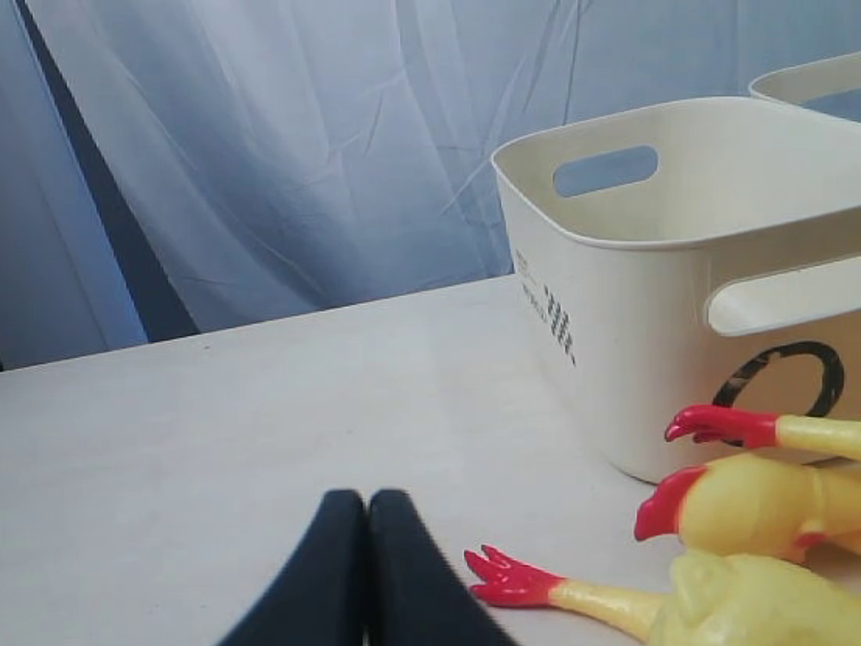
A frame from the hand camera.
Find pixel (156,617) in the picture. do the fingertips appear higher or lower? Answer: higher
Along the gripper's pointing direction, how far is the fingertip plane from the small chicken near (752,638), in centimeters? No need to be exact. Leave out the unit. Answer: 9
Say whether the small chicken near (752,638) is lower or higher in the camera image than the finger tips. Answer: lower
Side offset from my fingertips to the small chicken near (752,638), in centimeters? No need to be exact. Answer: 12 right
